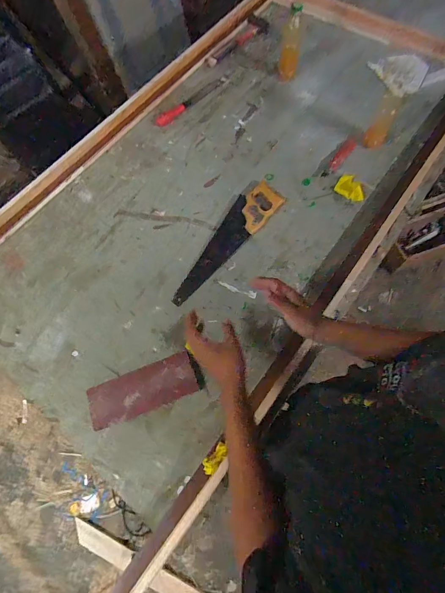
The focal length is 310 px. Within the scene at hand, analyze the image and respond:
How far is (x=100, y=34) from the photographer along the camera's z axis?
175.8 cm

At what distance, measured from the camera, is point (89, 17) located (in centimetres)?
160.3

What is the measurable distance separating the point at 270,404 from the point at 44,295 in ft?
2.05

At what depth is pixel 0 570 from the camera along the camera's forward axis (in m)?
1.32

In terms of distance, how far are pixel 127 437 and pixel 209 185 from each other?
2.297 feet

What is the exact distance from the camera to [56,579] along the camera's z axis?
127.9 cm

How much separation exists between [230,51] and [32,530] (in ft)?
6.82

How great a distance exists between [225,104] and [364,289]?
0.76 m

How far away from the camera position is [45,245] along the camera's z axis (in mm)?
863

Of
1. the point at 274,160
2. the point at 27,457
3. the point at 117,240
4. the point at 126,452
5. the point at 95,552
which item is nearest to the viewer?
the point at 126,452

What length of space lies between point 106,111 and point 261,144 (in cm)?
200.3

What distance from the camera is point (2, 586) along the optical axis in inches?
50.99

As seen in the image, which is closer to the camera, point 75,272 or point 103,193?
point 75,272

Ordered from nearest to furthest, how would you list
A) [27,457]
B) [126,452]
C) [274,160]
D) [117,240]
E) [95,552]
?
[126,452] < [117,240] < [274,160] < [95,552] < [27,457]

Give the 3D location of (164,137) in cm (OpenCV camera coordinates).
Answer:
(-18.7, -51.2, 100.8)

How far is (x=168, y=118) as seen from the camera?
1008mm

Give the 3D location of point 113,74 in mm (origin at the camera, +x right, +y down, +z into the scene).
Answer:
(-696, -1423, 2010)

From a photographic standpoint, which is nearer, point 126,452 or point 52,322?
point 126,452

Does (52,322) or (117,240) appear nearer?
(52,322)

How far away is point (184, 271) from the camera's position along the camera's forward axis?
2.658 ft

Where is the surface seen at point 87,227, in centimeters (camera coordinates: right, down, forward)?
(-37.7, -19.4, 87.7)

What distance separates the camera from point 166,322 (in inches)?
30.07

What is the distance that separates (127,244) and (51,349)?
12.79 inches
